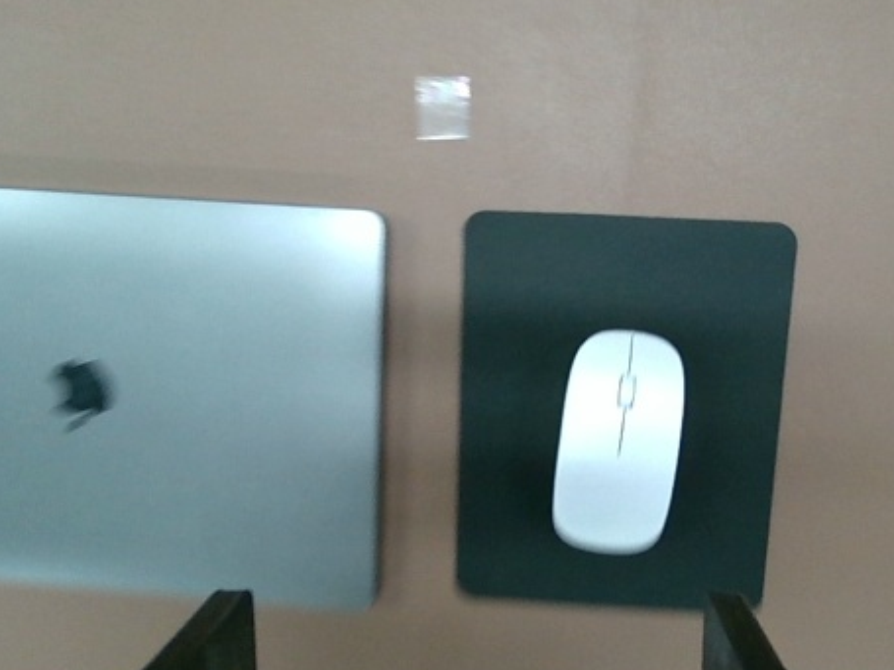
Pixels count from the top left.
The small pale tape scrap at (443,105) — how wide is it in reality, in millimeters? 26 mm
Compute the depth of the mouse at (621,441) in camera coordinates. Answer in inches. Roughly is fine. 15 in
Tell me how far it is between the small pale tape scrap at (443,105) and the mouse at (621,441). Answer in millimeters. 186 mm
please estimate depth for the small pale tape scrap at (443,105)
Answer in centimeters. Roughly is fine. 37 cm
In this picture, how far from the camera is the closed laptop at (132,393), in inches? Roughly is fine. 15 in
